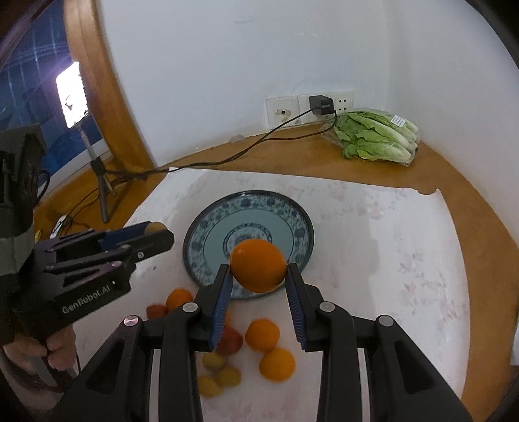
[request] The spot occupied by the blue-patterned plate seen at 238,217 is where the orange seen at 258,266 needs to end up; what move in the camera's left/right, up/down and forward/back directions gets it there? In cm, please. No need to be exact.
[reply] 3 centimeters to the left; 3 centimeters up; 20 centimeters forward
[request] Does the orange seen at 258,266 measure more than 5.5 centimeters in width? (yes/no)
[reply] no
